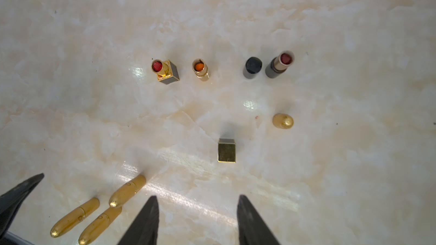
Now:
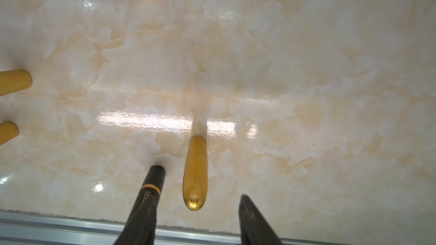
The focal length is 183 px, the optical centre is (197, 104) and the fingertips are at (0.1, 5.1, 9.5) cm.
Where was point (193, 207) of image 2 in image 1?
out of view
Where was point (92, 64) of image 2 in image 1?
[185, 185]
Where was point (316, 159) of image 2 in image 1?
out of view
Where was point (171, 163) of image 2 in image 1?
out of view
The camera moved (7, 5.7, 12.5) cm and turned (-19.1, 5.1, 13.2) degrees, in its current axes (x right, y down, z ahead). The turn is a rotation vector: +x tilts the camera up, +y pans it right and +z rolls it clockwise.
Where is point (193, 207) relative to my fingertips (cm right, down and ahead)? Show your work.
Same point in image 1: out of view, so can't triangulate
Estimated depth ≈ 11.6 cm
Right of the camera ≈ -0.3 cm
Down from the camera ≈ 6.1 cm
From the fingertips = (right, down, depth) − fingertips = (-0.3, 6.1, 11.6) − (0.1, 5.1, 9.5) = (-0.4, 1.0, 2.1) cm
Is that point where the fingertips would close? no
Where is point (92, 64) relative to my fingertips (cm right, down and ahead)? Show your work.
Same point in image 1: (185, 185)
Lens distortion: small
Corrected for the turn = (185, 185) rotated by (19.1, -5.1, -13.2) degrees = (181, 122)
Disparity in x = 181 − 92 = 89 px
Pixels from centre = 181 − 197 = -16 px
Depth = (focal length × move right − pixels from centre × move ahead) / disparity = (183 × 7 − (-16) × 12.5) / 89 = (1281 − (-200)) / 89 = 1481 / 89 = 16.6 cm
Right of the camera ≈ -9.6 cm
Down from the camera ≈ -3.4 cm
From the fingertips = (right, down, depth) − fingertips = (-9.6, -3.4, 16.6) − (0.1, 5.1, 9.5) = (-9.7, -8.5, 7.1) cm
Is that point where the fingertips would close? no
